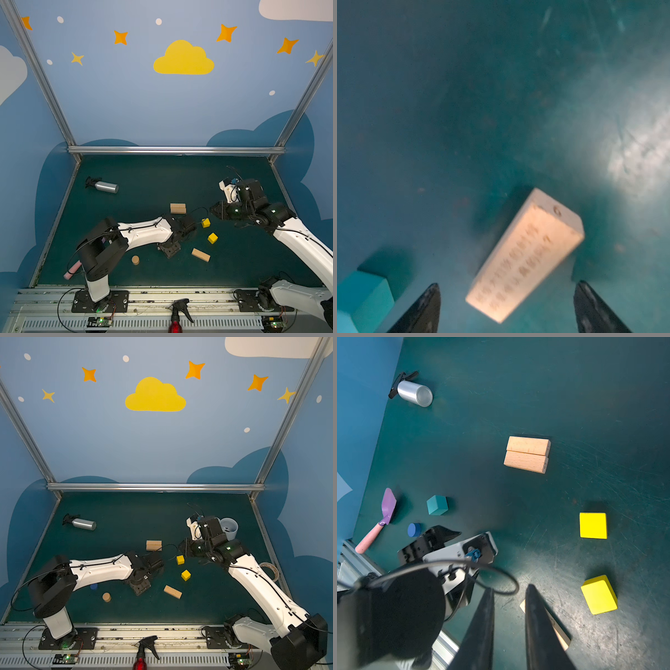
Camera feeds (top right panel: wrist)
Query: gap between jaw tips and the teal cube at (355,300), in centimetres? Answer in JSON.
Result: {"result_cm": 11.0}
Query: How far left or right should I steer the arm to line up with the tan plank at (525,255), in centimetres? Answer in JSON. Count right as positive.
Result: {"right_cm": 0.9}
